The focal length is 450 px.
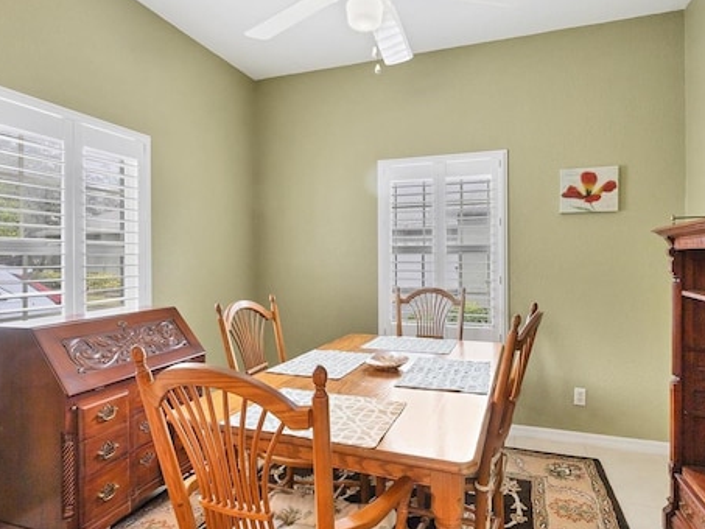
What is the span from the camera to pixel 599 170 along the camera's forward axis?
2946 millimetres

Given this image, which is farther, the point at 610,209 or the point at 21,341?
the point at 610,209

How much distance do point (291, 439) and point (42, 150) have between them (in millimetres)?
1954

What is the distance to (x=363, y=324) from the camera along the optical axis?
3611mm

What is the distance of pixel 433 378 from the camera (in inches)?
72.5

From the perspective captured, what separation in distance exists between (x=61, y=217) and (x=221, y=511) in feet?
6.20

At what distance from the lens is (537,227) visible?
3.12 m

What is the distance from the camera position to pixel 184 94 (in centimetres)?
318

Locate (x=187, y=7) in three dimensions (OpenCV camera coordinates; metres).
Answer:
(-1.03, -1.62, 2.84)

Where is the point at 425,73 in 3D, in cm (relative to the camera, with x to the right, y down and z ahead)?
(56, -146, 340)

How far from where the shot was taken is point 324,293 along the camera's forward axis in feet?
12.3

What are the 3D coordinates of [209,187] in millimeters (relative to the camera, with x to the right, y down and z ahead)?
(-1086, -586, 3426)

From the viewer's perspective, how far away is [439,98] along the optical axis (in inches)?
133

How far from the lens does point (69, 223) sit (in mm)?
2345

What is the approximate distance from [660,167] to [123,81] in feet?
11.2

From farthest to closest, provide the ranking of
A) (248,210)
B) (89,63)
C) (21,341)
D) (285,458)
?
(248,210)
(89,63)
(21,341)
(285,458)

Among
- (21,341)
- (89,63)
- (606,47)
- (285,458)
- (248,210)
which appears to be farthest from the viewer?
(248,210)

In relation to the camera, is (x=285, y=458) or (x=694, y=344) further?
(x=694, y=344)

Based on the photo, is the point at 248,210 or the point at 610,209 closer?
the point at 610,209

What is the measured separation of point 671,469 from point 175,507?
2.10 metres

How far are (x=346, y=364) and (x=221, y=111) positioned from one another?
2428 mm

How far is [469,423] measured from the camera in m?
1.38

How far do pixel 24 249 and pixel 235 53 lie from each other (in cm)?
216
